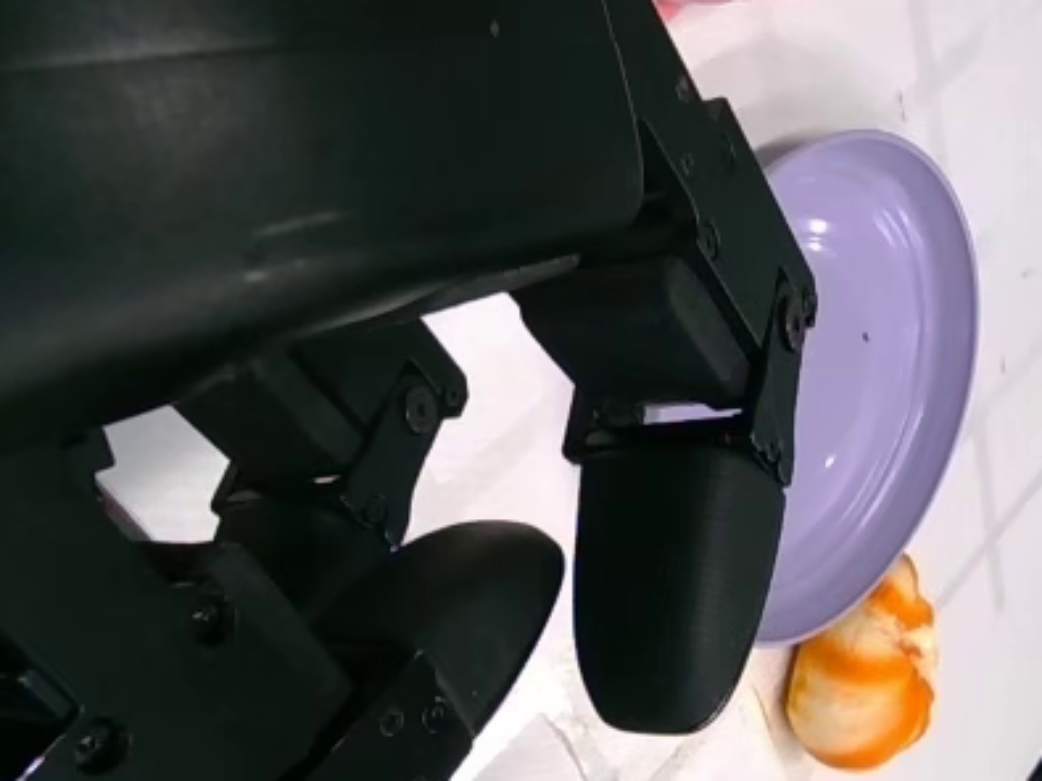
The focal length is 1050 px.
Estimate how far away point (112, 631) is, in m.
0.079
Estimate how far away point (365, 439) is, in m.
0.130
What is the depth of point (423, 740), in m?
0.105
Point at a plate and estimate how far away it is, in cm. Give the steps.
Position in the image: (877, 222)
Edges: (865, 592), (875, 133)
Span in pixels = sqrt((875 - 865)**2 + (592 - 133)**2) = 459 px
Physical span ~ 18.9 cm
Depth = focal length * physical span / span in pixels = 1050 * 18.9 / 459 = 43.2 cm
